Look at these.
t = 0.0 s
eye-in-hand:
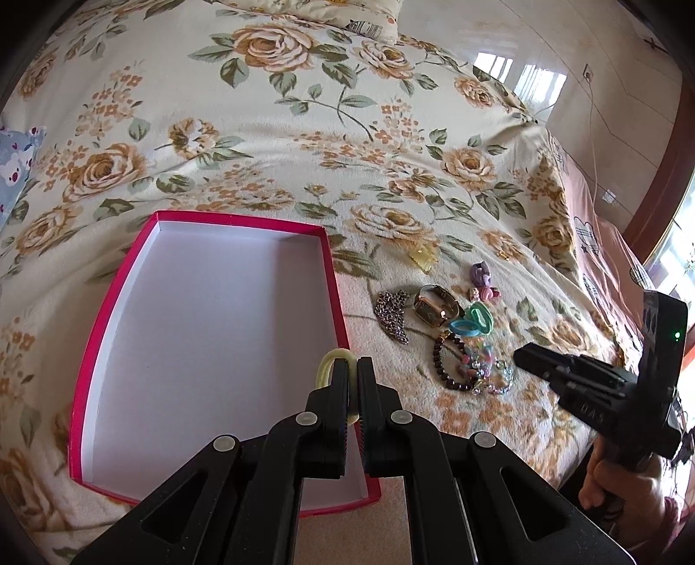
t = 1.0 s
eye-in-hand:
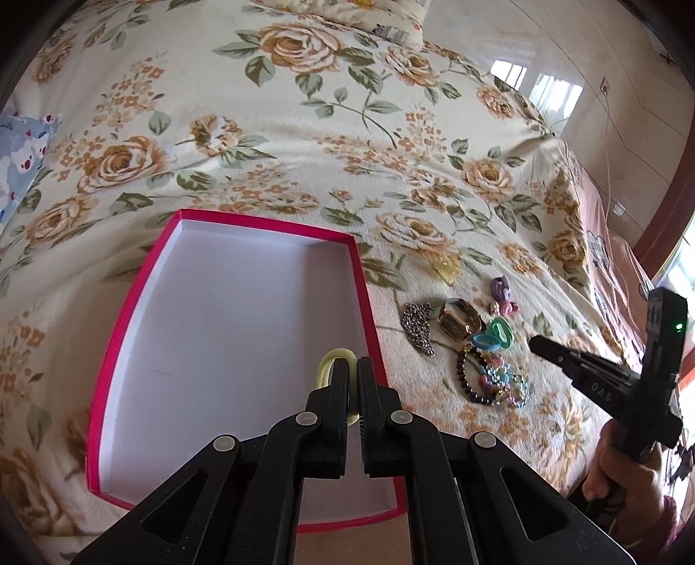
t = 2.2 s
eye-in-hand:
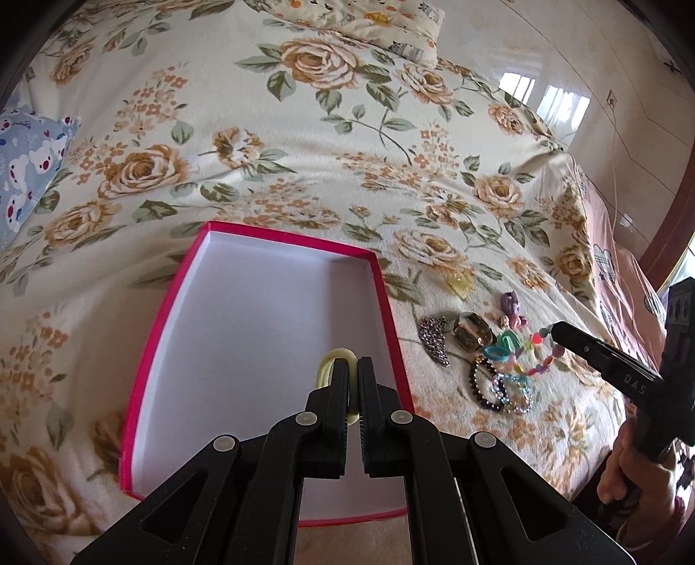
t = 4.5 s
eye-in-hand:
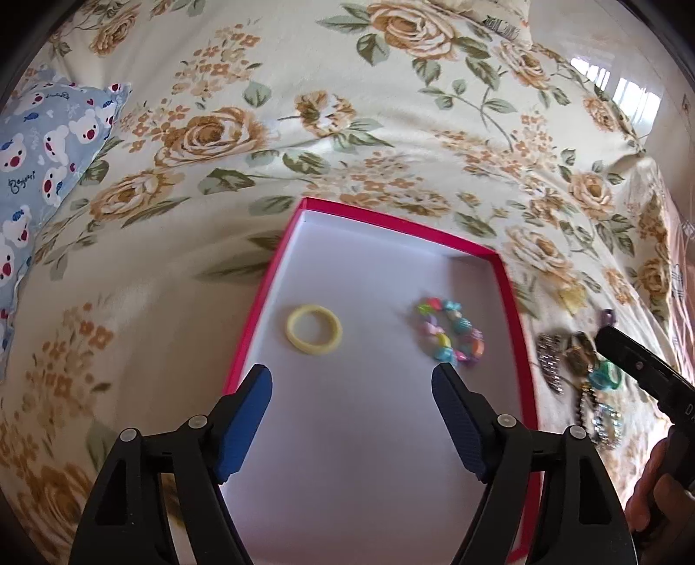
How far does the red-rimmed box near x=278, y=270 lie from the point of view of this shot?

The red-rimmed box near x=278, y=270 has a depth from the camera of 7.8 inches.

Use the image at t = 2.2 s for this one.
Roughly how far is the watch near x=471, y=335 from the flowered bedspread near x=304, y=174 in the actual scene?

As the crow flies, the watch near x=471, y=335 to the flowered bedspread near x=304, y=174 is 16.1 inches.

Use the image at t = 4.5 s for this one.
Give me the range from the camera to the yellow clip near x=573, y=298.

The z-distance from the camera to the yellow clip near x=573, y=298 is 10.9 inches.

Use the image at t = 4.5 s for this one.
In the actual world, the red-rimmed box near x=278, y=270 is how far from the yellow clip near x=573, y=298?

The distance from the red-rimmed box near x=278, y=270 to the yellow clip near x=573, y=298 is 14.6 inches.

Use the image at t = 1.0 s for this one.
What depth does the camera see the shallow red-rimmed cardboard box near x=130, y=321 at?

The camera sees the shallow red-rimmed cardboard box near x=130, y=321 at a depth of 6.3 inches.

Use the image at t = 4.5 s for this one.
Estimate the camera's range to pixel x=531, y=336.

Looking through the camera, pixel x=531, y=336 is about 9.4 inches away.

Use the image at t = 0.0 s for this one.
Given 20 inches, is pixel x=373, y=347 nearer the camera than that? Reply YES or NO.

YES

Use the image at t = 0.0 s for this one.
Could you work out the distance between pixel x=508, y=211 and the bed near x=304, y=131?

Measured in 3D, the distance from pixel x=508, y=211 to the bed near x=304, y=131 is 22.4 inches.

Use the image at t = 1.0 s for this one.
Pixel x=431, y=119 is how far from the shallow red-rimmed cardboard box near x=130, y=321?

A string stretched from the shallow red-rimmed cardboard box near x=130, y=321 to pixel x=431, y=119 would measure 26.7 inches.

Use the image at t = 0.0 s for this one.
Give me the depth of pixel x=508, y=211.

From the look of it, pixel x=508, y=211 is 25.0 inches from the camera.

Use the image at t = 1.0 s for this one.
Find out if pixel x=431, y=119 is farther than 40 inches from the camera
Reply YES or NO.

NO

